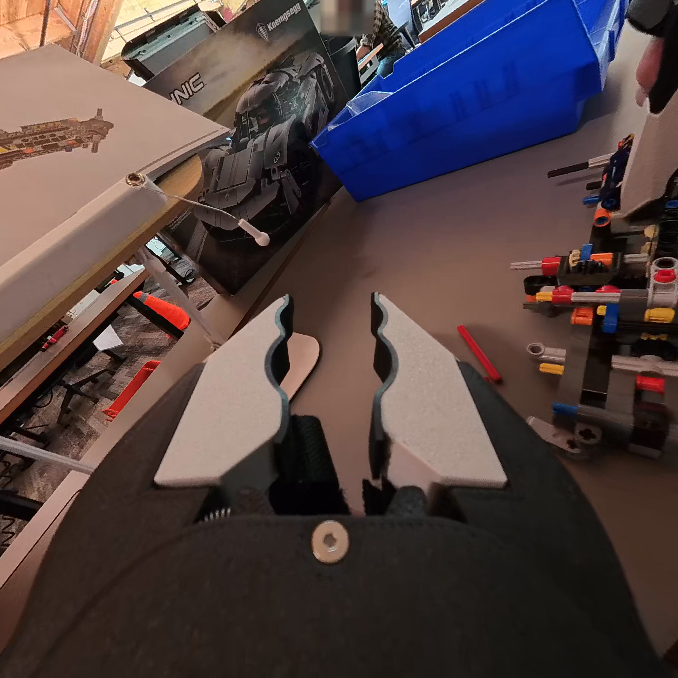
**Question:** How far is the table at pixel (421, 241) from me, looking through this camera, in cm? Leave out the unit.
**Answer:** 29.4

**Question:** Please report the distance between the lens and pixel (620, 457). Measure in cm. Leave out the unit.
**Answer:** 12.3

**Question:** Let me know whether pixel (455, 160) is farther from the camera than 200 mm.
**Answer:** Yes

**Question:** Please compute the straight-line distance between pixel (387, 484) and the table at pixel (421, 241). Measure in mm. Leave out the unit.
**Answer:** 221

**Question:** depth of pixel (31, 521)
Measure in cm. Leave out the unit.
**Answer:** 36.4

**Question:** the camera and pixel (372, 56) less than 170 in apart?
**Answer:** Yes

